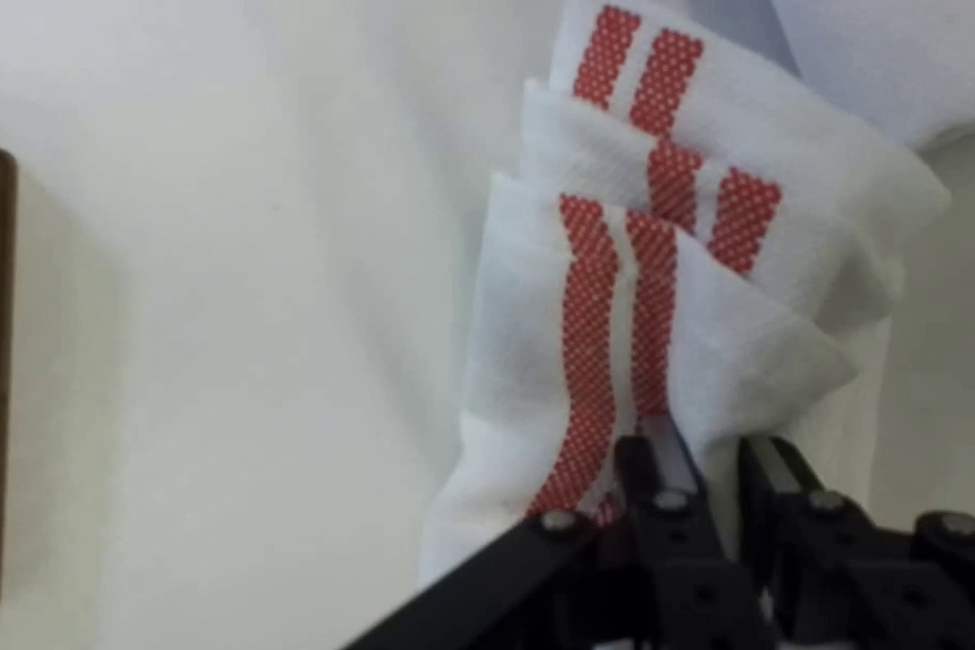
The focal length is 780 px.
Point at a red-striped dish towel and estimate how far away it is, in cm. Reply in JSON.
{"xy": [707, 215], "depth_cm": 14.9}
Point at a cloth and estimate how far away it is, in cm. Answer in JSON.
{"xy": [938, 67], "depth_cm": 16.3}
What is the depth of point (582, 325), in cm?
15.9
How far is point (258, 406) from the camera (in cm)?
22.1
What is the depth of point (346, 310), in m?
0.209
